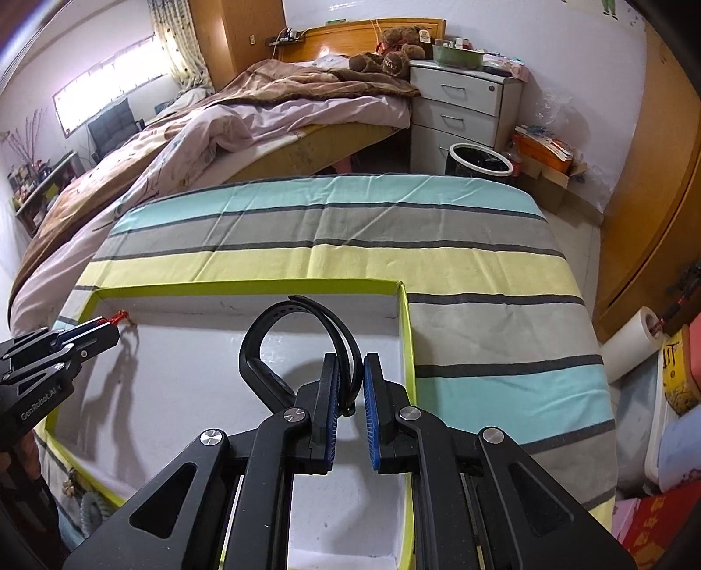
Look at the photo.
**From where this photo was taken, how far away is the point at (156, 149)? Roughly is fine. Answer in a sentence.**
From the lens, the point at (156, 149) is about 0.64 m away.

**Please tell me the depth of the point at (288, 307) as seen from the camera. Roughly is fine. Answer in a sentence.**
The point at (288, 307) appears at a camera distance of 0.14 m.

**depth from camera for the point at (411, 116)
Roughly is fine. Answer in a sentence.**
Looking through the camera, the point at (411, 116) is about 0.97 m away.

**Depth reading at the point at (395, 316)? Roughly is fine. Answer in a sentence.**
The point at (395, 316) lies at roughly 0.16 m from the camera.

